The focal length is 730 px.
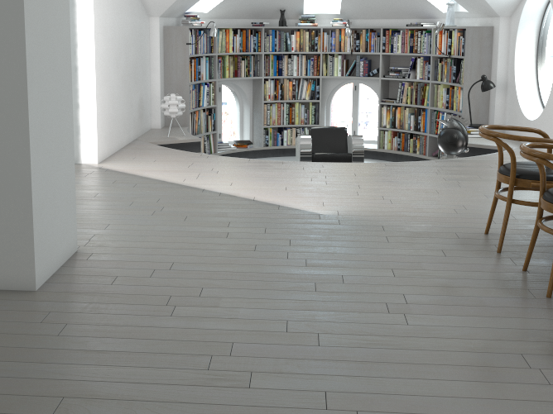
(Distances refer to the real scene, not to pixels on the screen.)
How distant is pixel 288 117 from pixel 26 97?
325 inches

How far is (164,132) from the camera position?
30.6ft

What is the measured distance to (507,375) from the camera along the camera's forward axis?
296 centimetres

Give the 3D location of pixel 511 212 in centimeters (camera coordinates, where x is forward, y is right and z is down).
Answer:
(548, 171, 4)

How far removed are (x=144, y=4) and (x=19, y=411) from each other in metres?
7.20

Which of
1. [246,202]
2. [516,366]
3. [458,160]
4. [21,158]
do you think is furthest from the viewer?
[458,160]

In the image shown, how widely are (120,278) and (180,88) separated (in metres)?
6.24

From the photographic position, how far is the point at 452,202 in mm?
5757

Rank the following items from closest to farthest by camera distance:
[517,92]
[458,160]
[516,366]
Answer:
[516,366] < [458,160] < [517,92]

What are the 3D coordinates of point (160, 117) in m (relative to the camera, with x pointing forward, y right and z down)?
(9.66, -1.55, -1.19)

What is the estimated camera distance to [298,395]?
2.76 metres

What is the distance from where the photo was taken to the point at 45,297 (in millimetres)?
3644

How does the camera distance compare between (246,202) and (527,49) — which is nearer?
(246,202)

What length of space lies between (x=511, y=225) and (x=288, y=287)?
2.02m

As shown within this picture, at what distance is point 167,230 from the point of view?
192 inches

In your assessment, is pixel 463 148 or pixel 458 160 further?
pixel 463 148

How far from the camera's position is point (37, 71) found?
3.61 m

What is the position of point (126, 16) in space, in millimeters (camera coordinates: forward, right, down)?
(8094, -1702, -2154)

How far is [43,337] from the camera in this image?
10.5ft

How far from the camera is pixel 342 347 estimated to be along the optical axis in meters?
3.17

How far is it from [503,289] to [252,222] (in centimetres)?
182

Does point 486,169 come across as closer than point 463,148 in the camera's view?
Yes

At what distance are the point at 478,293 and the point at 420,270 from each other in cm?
41
